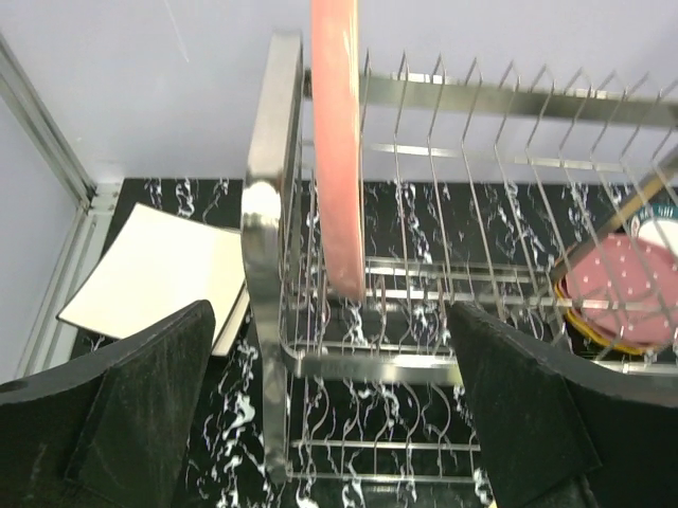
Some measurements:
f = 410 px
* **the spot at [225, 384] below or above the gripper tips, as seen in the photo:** below
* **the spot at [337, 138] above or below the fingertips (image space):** above
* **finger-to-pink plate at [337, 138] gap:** 6.1 cm
